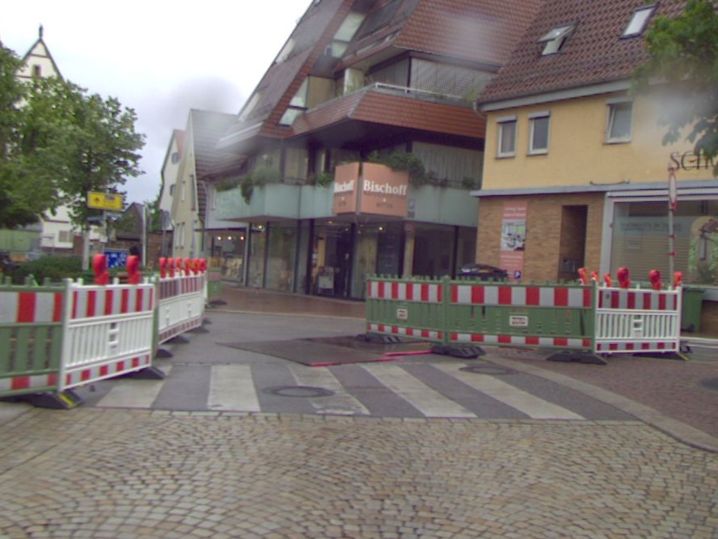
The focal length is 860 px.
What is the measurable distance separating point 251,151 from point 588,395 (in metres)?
30.0

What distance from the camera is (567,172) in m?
24.7

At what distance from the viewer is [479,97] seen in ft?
88.2

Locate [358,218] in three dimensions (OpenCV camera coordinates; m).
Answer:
(-0.05, -1.86, 32.37)

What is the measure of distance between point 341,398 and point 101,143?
932 inches

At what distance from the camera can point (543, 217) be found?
25.2 m

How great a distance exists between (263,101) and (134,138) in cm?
843

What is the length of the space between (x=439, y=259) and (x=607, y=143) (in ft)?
42.6

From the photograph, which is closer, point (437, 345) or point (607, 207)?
point (437, 345)

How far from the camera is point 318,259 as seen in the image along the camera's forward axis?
37501 millimetres

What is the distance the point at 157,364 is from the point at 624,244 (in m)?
15.2

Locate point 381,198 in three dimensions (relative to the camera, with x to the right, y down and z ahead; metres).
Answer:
(0.75, -2.29, 28.94)

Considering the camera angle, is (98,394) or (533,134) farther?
(533,134)

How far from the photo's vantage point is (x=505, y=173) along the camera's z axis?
87.2ft

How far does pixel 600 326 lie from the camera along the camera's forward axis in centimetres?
1260

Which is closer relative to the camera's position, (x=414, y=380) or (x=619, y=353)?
(x=414, y=380)

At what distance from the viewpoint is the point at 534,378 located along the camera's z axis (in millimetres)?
10443

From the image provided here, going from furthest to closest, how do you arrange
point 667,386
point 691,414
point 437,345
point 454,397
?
1. point 437,345
2. point 667,386
3. point 454,397
4. point 691,414

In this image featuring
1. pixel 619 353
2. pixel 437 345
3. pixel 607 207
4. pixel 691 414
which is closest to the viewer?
pixel 691 414

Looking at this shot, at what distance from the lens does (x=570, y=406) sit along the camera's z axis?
27.5 feet

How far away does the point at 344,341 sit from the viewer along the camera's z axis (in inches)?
559

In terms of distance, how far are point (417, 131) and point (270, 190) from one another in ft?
20.6

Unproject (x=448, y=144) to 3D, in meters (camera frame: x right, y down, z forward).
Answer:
(3.23, -4.35, 31.56)
